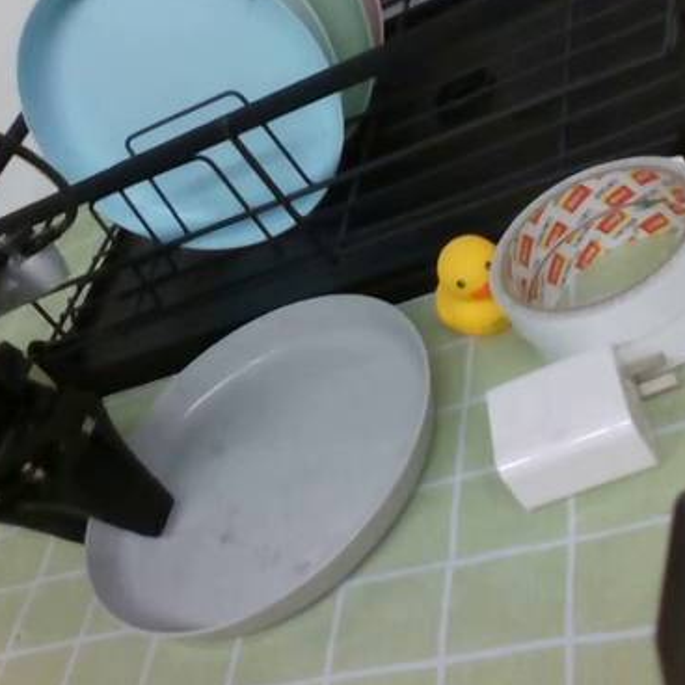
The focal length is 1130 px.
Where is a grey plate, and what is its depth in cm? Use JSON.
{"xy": [289, 442], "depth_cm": 50.5}
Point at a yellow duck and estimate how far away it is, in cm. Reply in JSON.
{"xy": [466, 306], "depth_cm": 48.2}
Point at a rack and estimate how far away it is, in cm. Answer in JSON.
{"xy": [574, 41], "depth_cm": 58.2}
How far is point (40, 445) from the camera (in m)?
0.477
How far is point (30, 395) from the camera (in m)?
0.487
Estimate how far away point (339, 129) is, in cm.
58.8
